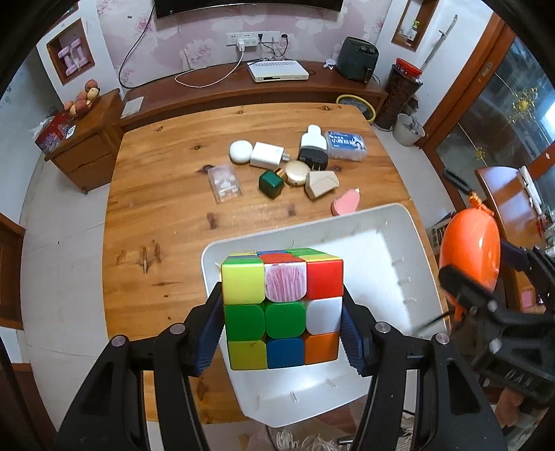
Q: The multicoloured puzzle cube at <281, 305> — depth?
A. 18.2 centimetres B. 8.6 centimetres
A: B.
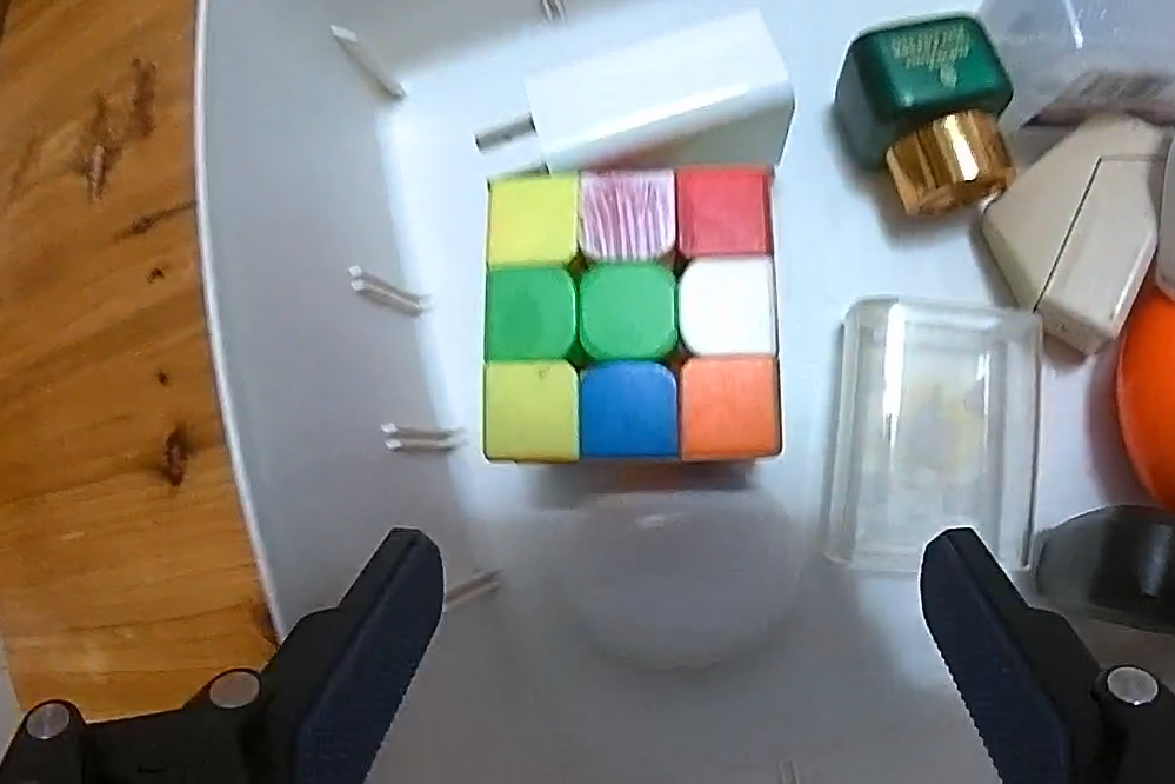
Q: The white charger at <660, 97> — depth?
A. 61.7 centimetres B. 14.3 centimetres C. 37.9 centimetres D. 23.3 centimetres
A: B.
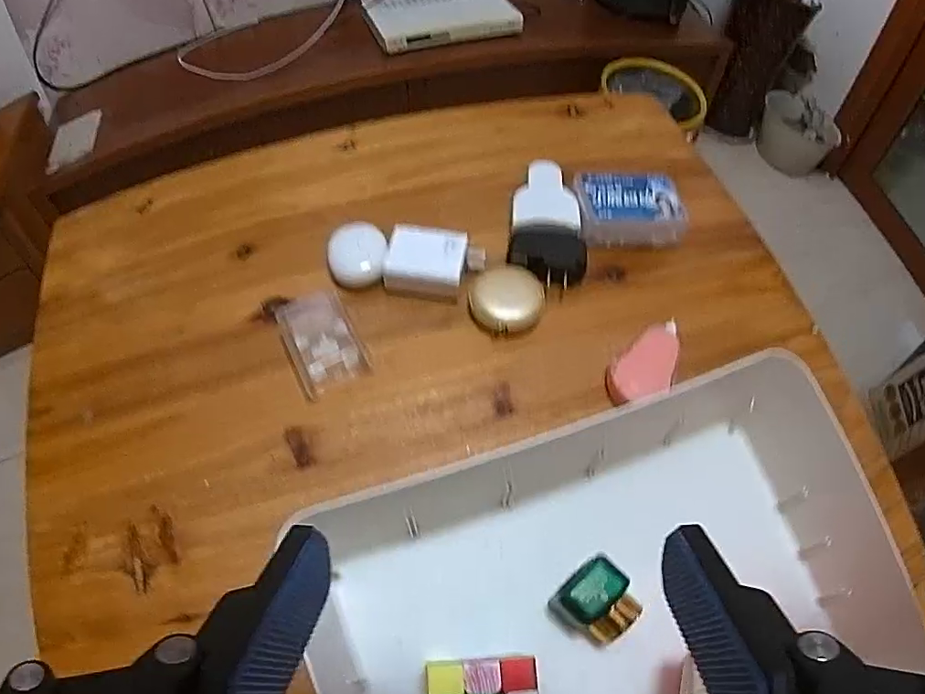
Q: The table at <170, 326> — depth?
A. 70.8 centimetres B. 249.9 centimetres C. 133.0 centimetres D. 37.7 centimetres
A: D.
